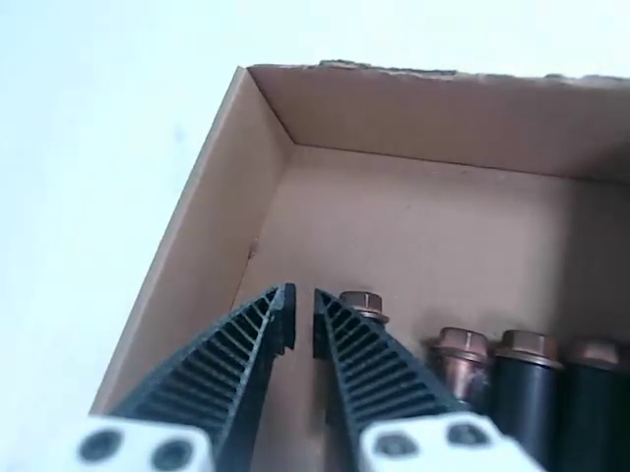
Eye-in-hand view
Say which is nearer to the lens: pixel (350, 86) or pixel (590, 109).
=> pixel (590, 109)
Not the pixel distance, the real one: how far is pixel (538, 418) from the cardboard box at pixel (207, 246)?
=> 12.0 centimeters
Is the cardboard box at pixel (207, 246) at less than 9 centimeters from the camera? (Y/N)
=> N
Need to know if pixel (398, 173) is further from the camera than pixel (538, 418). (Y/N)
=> Y
